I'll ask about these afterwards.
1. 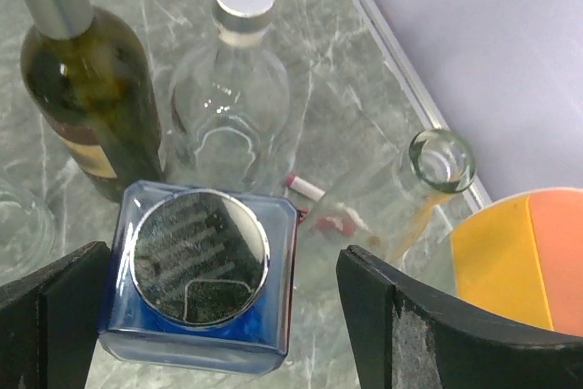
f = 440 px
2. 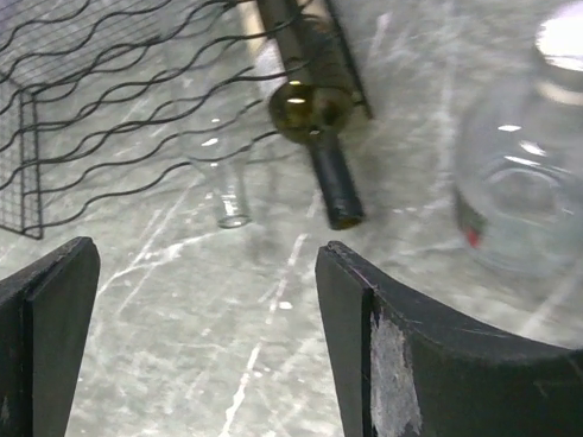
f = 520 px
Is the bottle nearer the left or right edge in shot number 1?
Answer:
Left
